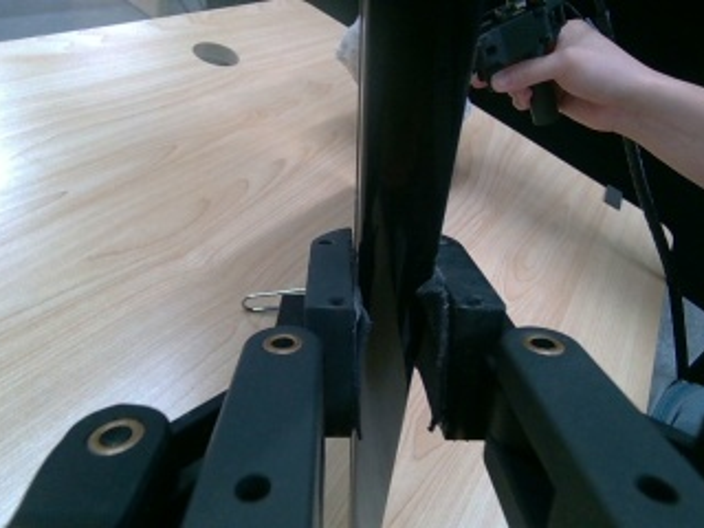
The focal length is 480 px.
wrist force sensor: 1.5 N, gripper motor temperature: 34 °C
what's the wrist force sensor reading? 1.5 N
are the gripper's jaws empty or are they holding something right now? they're closed around a tall black object.
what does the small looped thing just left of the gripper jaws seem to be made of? shiny metal
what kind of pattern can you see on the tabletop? light wood grain
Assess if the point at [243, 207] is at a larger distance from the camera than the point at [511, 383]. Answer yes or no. yes
